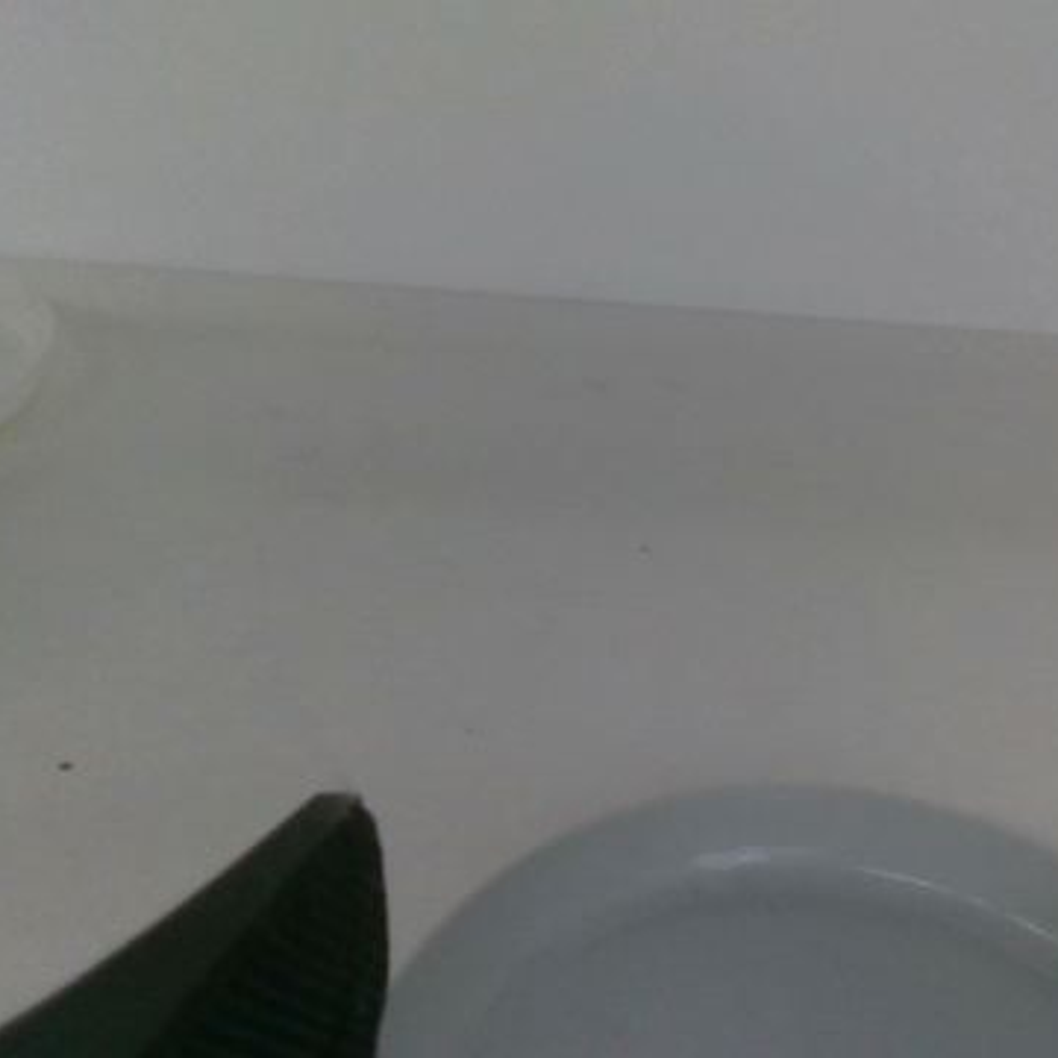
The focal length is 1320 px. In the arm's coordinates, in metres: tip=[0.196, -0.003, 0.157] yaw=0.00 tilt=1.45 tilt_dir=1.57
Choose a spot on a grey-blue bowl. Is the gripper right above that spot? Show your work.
Grey-blue bowl: at (762, 941)
Where the gripper would land: below the image
Error right in the image ≈ 0.015 m
Error up in the image ≈ 0.134 m
Image right, in the arm's axes = (cos(yaw), sin(yaw)) = (cos(0.00), sin(0.00)) = (1.000, 0.000)
Image up, in the arm's axes = (-sin(yaw), cos(yaw)) = (0.000, 1.000)
Move = error right * image right + error up * image up = 0.015 * (1.000, 0.000) + 0.134 * (0.000, 1.000) = (0.015, 0.134) m
Target = tip + move = (0.196, -0.003) + (0.015, 0.134) = (0.211, 0.131) m
Length of the move = sqrt(0.015^2 + 0.134^2) = 0.135 m
Lined up (within 0.02 m)? 0.135 >= 0.02, so no
